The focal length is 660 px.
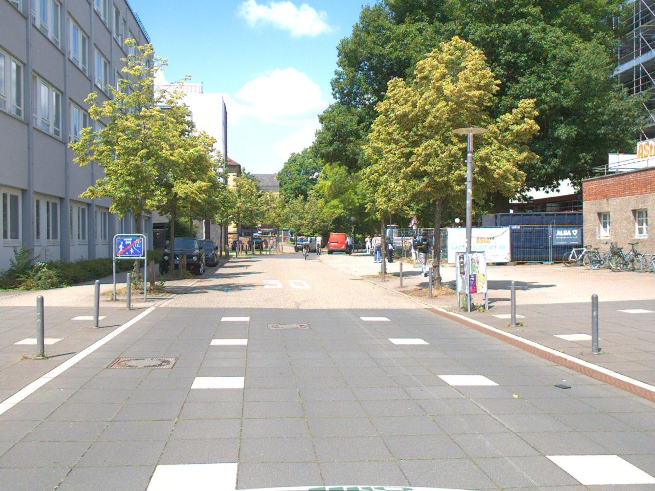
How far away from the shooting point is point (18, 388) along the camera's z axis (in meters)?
6.83

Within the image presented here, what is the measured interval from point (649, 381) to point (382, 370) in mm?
3015

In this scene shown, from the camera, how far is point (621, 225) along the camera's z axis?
29.5 m

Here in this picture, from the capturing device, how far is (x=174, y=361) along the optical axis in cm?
859

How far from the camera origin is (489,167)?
1784cm

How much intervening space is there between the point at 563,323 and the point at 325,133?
36.1 metres

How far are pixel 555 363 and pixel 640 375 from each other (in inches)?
43.1

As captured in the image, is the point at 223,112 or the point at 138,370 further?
the point at 223,112

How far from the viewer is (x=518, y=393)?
268 inches

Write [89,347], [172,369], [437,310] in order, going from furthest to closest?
1. [437,310]
2. [89,347]
3. [172,369]

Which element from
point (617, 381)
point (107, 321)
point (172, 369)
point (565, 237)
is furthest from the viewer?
point (565, 237)

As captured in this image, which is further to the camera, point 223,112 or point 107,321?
point 223,112

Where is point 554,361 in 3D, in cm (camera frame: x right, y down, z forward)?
(301, 147, 879)

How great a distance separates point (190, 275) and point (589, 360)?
66.3 feet

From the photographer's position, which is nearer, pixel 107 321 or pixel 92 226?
pixel 107 321

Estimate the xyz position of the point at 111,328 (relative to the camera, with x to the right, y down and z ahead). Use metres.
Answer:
(-3.69, 1.36, 11.27)

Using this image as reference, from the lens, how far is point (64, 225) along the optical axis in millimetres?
28218

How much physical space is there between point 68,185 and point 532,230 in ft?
76.1

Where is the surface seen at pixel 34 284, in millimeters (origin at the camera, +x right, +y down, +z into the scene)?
(-8527, 1072, 19209)

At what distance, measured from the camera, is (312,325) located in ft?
40.0

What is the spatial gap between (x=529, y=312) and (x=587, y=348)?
14.7 ft

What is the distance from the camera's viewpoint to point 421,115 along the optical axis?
19.2 metres

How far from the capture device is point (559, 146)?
37.5 m
